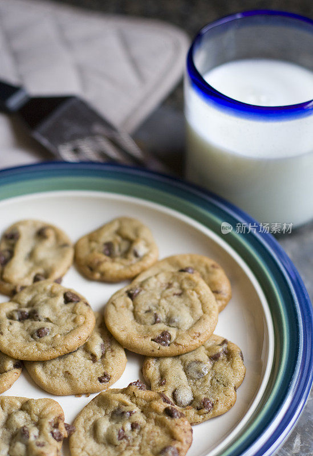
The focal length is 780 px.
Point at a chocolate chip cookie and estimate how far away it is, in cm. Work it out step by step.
Location: (162, 314)
Edge pixels: (105, 322), (216, 306)
Span in the image = √((216 - 105)² + (322 - 306)²) = 112 px
True span ≈ 6.0 cm
Depth = focal length × true span / span in the image = 780 × 6.0 / 112 = 41.8 cm
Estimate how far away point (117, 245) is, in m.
0.467
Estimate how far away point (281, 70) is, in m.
0.502
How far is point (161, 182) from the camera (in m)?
0.491
